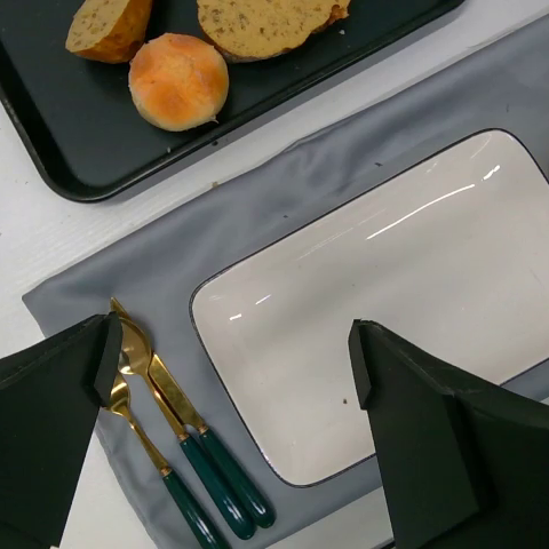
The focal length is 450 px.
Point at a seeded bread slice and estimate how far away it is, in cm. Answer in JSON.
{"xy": [106, 33], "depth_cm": 28.8}
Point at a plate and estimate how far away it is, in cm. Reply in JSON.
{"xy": [460, 254], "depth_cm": 30.7}
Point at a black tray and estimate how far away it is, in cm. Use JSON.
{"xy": [88, 142], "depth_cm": 32.9}
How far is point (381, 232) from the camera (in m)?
0.304
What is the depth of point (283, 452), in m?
0.300
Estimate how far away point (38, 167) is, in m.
0.310
